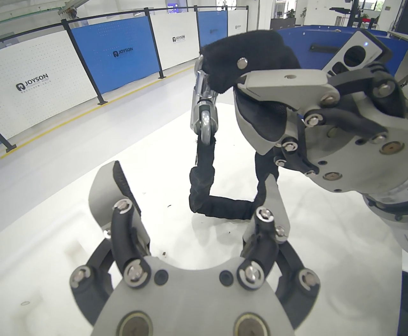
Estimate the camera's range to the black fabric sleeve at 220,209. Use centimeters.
22.8 centimeters
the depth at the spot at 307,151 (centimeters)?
10.6 centimeters
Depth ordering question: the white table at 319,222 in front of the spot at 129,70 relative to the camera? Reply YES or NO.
YES
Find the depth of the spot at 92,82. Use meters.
2.359 meters
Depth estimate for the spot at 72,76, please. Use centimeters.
213.1 centimeters
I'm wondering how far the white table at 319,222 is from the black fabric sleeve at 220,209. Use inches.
6.6 inches
